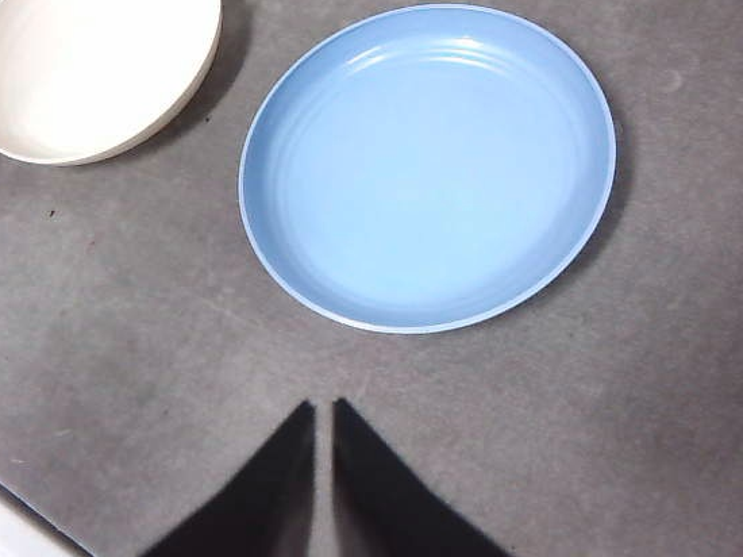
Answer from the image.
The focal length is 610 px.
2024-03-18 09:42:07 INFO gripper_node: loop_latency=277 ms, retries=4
**For the fingers to point straight at the white plate located at (95, 53), how much horizontal and vertical travel is needed? No need to be exact. Answer in a sentence.**
Move the gripper 6 inches left and 2 inches up.

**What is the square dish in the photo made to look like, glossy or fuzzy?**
Glossy, but it's round, not square.

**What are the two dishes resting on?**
A grey surface.

**Checking alignment with the blue plate located at (426, 166): does the arm go left or right? Answer in a sentence.**
It's right for the blue plate located at (426, 166).

**Forward gap along the tool axis between gripper tips and the white plate located at (95, 53)? No need to be exact. Answer in a sentence.**
That'd be 15 inches.

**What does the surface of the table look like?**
It is grey with a mottled, slightly blotchy look and a few small dark specks.

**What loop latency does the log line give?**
277 ms

